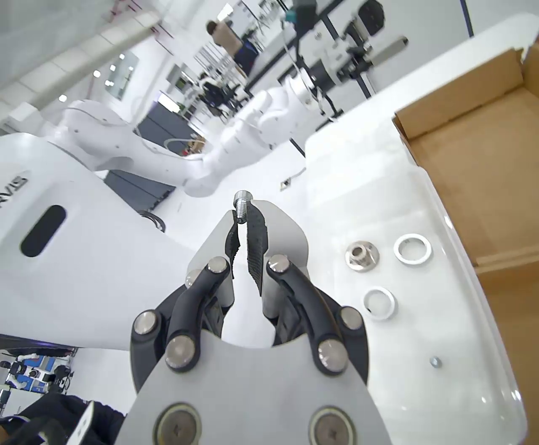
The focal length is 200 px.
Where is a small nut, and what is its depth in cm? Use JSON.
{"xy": [435, 361], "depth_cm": 21.9}
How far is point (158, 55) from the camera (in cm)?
533.8
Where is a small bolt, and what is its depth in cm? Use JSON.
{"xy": [241, 205], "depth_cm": 12.9}
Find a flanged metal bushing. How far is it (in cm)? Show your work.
Location: (361, 255)
Opposite edges: (362, 241), (362, 272)
Span in pixels = 272 - 241 = 31 px
True span ≈ 5.3 cm
Depth = focal length · true span / span in pixels = 200 · 5.3 / 31 = 34.2 cm
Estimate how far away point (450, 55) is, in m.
0.418
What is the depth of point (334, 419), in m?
0.045
